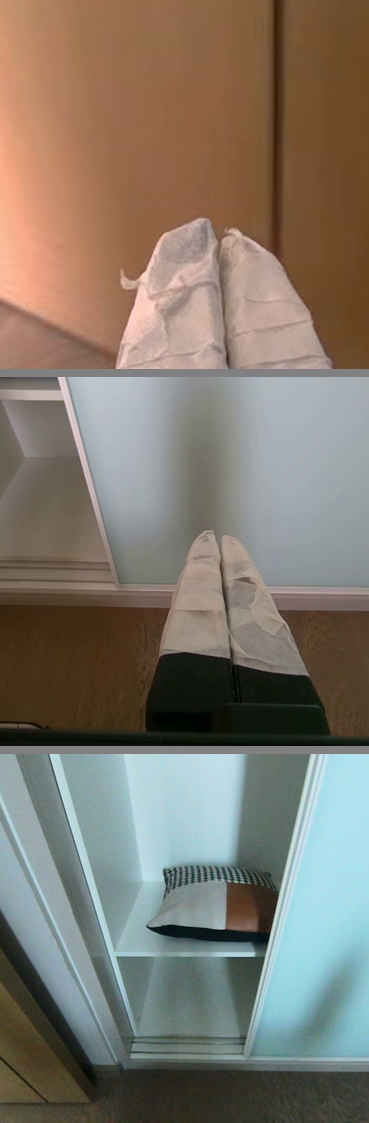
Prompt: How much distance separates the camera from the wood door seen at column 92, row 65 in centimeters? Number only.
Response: 60.4

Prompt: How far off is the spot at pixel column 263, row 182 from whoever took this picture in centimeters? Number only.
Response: 59.6

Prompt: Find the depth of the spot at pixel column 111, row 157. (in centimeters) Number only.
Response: 67.6

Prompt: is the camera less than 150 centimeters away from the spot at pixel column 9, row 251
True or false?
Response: True.

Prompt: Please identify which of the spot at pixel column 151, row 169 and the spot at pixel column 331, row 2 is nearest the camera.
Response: spot at pixel column 331, row 2

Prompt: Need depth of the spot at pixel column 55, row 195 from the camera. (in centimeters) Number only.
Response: 77.4

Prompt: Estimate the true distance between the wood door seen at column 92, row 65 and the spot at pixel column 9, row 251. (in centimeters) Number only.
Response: 39.9

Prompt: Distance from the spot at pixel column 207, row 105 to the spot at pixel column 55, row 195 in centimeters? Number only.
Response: 26.3

